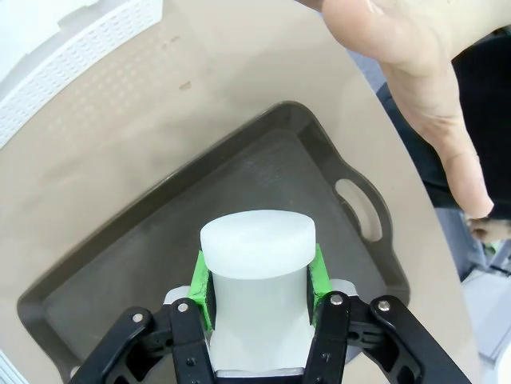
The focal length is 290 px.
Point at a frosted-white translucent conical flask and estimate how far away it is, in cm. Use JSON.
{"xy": [259, 252], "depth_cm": 11.0}
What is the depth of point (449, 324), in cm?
36.3
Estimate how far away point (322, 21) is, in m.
0.298
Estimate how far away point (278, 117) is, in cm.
27.4
